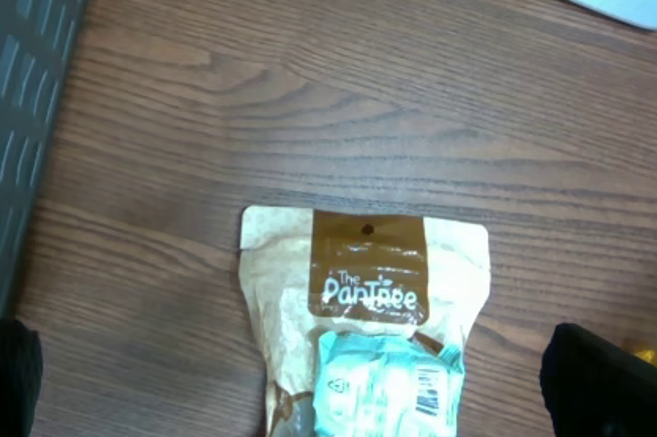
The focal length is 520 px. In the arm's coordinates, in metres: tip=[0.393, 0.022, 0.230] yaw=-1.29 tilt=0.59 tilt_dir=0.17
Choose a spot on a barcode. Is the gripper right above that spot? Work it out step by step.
Barcode: at (428, 374)
Spot straight below the gripper: (252, 270)
Gap right in the image ≈ 0.094 m
Gap up in the image ≈ -0.052 m
Image right, in the arm's axes = (cos(yaw), sin(yaw)) = (cos(-1.29), sin(-1.29)) = (0.277, -0.961)
Image up, in the arm's axes = (-sin(yaw), cos(yaw)) = (0.961, 0.277)
Move = gap right · image right + gap up · image up = 0.094 · (0.277, -0.961) + (-0.052) · (0.961, 0.277) = (-0.024, -0.105) m
Goal = tip + move = (0.393, 0.022) + (-0.024, -0.105) = (0.369, -0.083) m
Distance to move = √((-0.024)² + (-0.105)²) = 0.108 m
Lined up (within 0.02 m)? 0.108 ≥ 0.02, so no
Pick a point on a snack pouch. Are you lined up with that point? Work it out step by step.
Snack pouch: at (365, 286)
Spot straight below the gripper: (252, 270)
Gap right in the image ≈ 0.065 m
Gap up in the image ≈ -0.008 m
Image right, in the arm's axes = (cos(yaw), sin(yaw)) = (cos(-1.29), sin(-1.29)) = (0.277, -0.961)
Image up, in the arm's axes = (-sin(yaw), cos(yaw)) = (0.961, 0.277)
Move = gap right · image right + gap up · image up = 0.065 · (0.277, -0.961) + (-0.008) · (0.961, 0.277) = (0.010, -0.065) m
Goal = tip + move = (0.393, 0.022) + (0.010, -0.065) = (0.403, -0.043) m
Distance to move = √(0.010² + (-0.065)²) = 0.066 m
Lined up (within 0.02 m)? 0.066 ≥ 0.02, so no
